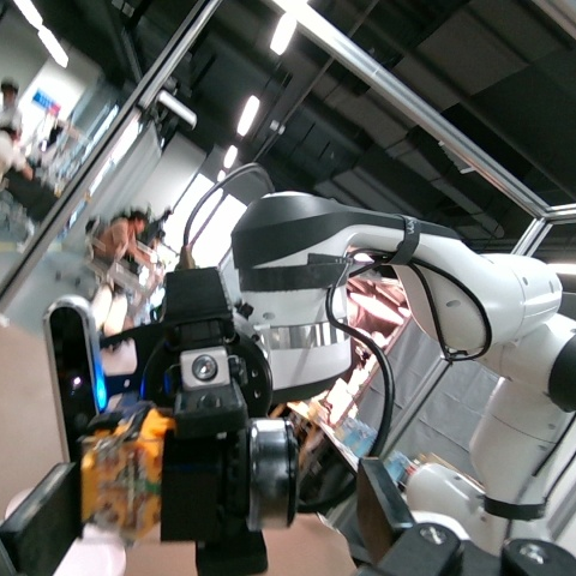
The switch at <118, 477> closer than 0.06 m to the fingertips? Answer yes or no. yes
